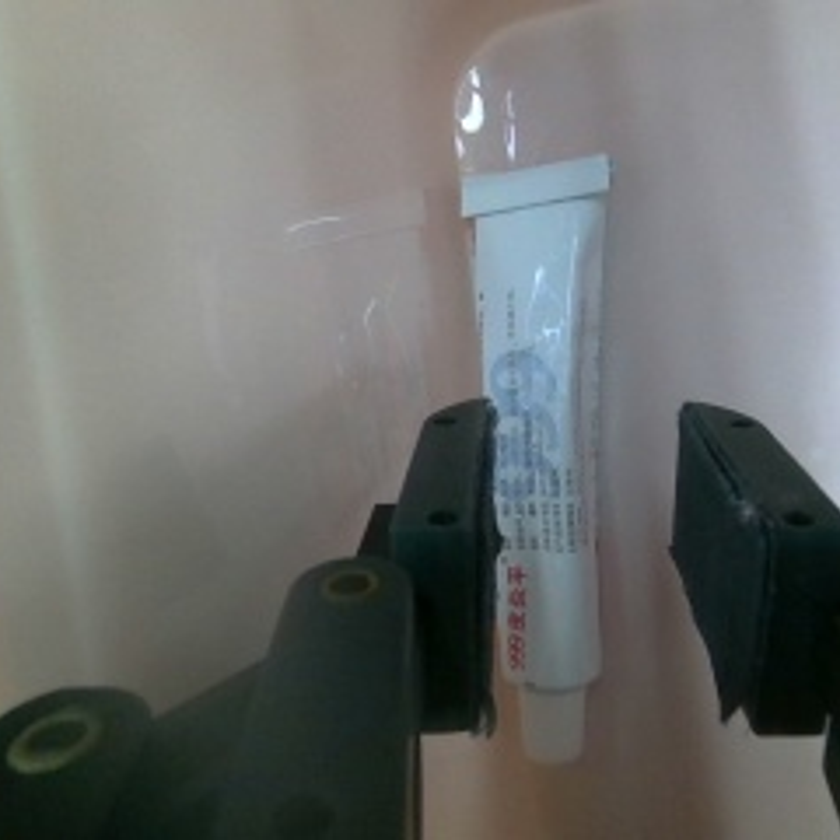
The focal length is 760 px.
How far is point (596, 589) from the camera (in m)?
0.166
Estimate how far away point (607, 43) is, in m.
0.163
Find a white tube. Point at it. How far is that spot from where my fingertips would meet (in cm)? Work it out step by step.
Where the fingertips would meet: at (580, 463), depth: about 11.2 cm
White tube: at (533, 208), depth: about 16.2 cm
Ahead = object depth - fingertip depth = 16.2 - 11.2 = 5.0 cm
Right of the fingertips: about -0.6 cm
Down from the fingertips: about -5.2 cm
Straight-line distance = sqrt(ahead^2 + right^2 + down^2) = sqrt(5.0^2 + (-0.6)^2 + (-5.2)^2) = 7.2 cm
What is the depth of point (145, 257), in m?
0.085
